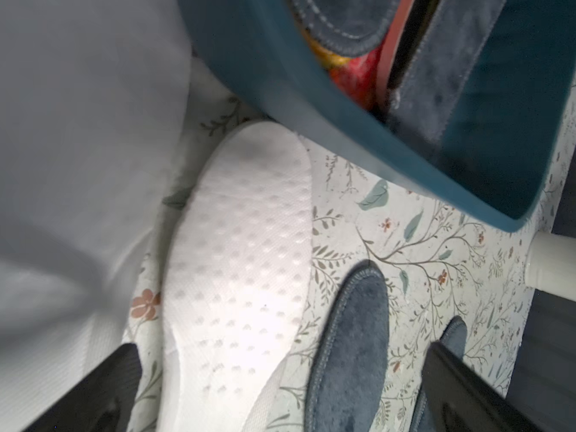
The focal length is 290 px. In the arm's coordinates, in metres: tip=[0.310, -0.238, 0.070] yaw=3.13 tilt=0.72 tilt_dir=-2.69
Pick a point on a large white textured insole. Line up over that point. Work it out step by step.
Large white textured insole: at (235, 275)
Where the gripper would land: (214, 294)
Gap right in the image ≈ 0.012 m
Gap up in the image ≈ 0.005 m
Image right, in the arm's axes = (cos(yaw), sin(yaw)) = (cos(3.13), sin(3.13)) = (-1.000, 0.012)
Image up, in the arm's axes = (-sin(yaw), cos(yaw)) = (-0.012, -1.000)
Move = gap right · image right + gap up · image up = 0.012 · (-1.000, 0.012) + 0.005 · (-0.012, -1.000) = (-0.012, -0.005) m
New position = tip + move = (0.310, -0.238) + (-0.012, -0.005) = (0.298, -0.243) m
Distance to move = √((-0.012)² + (-0.005)²) = 0.013 m
Lined up to begin with (within 0.02 m)? 0.013 < 0.02, so yes
